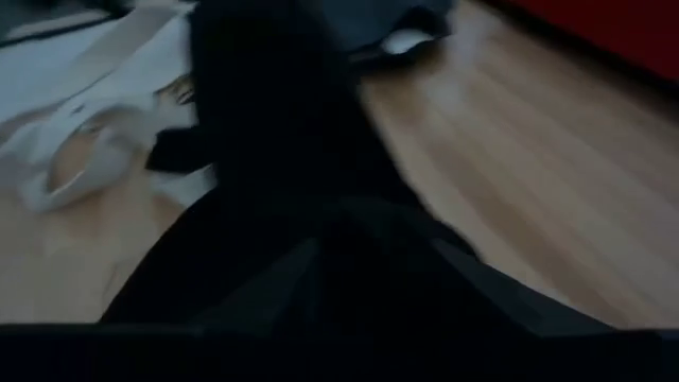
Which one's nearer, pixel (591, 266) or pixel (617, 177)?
pixel (591, 266)
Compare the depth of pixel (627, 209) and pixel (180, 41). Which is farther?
pixel (180, 41)
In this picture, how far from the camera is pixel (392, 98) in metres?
0.394
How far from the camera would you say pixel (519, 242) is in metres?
0.263
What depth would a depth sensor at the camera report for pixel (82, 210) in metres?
0.312
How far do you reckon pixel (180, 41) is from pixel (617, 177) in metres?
0.491
